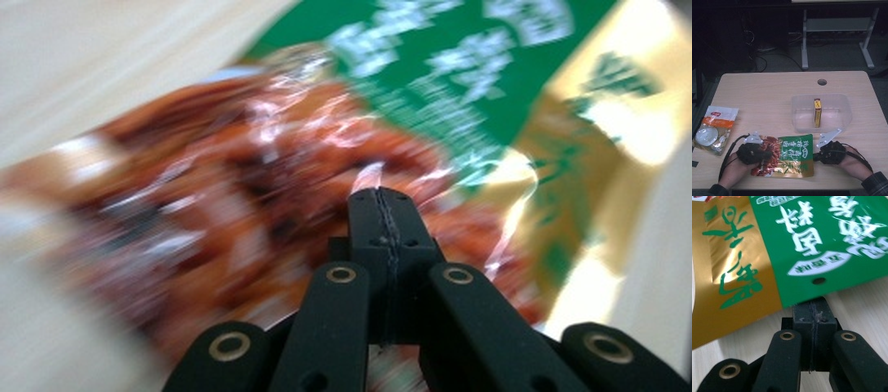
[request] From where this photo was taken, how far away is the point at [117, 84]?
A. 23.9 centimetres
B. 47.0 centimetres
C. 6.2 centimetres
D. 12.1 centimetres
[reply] D
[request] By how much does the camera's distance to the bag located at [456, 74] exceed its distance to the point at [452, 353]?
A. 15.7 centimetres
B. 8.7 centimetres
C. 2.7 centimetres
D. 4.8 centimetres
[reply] B
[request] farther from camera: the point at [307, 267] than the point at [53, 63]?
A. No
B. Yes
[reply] A
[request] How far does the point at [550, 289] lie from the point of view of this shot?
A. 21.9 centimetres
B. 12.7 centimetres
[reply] B
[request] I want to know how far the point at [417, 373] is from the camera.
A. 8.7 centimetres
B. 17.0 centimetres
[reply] A
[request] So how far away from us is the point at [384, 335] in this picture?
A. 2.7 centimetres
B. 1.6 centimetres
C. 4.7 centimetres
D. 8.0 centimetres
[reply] D
